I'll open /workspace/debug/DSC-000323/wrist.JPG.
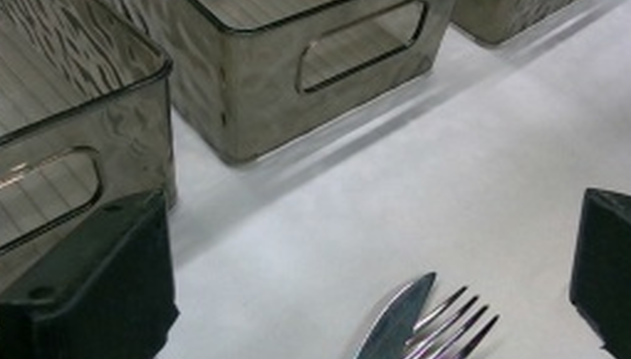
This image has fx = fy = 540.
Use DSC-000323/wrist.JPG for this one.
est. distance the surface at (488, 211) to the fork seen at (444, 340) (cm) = 7
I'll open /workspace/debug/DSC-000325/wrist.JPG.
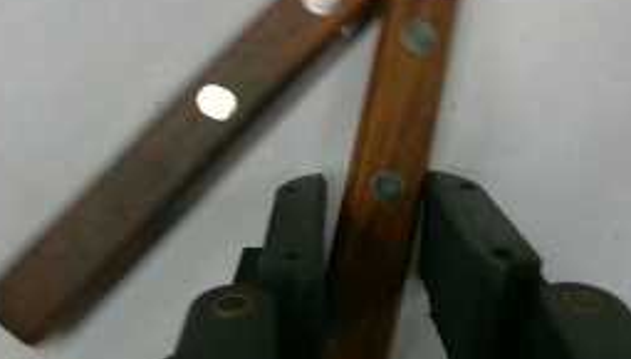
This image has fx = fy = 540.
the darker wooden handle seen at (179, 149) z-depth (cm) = 11
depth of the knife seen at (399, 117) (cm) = 9
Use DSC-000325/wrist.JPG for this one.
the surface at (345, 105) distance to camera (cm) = 11
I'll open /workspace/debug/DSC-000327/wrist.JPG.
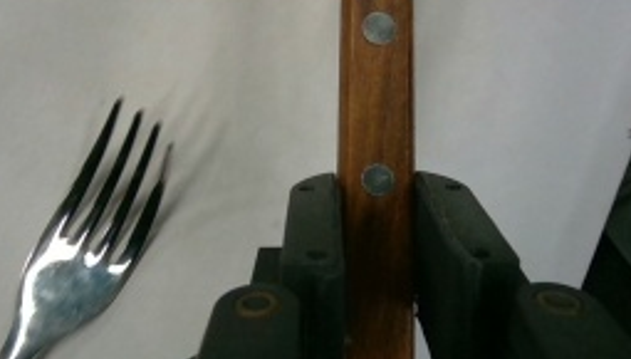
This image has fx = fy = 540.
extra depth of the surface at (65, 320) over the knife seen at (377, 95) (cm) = 5
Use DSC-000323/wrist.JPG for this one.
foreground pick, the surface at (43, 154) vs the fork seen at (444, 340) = surface at (43, 154)
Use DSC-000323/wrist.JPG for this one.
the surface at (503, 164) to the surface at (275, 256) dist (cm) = 13
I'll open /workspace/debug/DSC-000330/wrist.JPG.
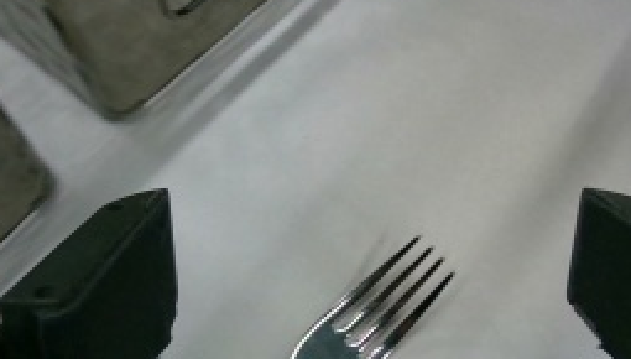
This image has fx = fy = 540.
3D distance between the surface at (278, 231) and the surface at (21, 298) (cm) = 13
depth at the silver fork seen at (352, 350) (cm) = 18
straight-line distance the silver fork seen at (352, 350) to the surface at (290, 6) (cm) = 15
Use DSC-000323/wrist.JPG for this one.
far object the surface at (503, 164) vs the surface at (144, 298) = surface at (503, 164)
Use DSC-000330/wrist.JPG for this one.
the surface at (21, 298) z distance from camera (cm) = 7
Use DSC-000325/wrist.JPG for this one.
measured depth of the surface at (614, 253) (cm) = 11
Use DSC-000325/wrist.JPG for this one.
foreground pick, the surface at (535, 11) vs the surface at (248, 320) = surface at (248, 320)
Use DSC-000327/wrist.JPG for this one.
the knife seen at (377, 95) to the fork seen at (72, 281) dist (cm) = 10
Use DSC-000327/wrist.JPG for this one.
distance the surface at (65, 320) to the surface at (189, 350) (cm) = 3
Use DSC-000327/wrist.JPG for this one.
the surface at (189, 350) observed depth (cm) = 15
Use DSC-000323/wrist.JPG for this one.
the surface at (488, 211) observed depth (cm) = 26
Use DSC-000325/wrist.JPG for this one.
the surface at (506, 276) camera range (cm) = 7
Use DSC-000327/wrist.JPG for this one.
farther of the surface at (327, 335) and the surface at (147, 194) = surface at (147, 194)
